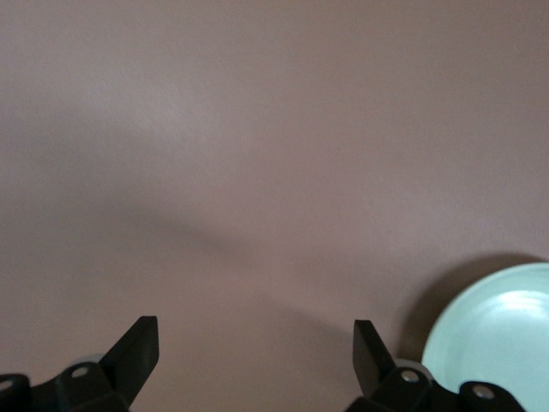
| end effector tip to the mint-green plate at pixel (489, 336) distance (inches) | 9.4 |
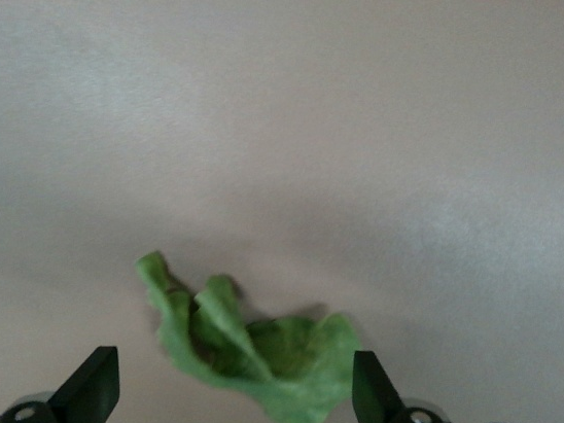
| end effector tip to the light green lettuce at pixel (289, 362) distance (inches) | 1.6 |
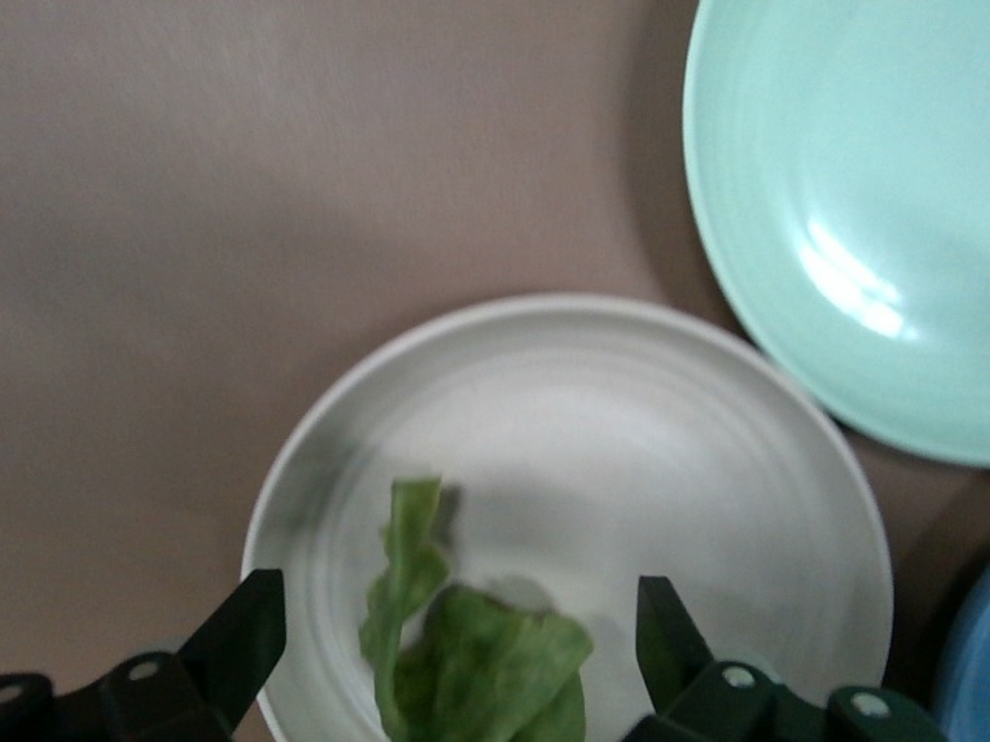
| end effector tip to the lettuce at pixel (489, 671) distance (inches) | 1.3 |
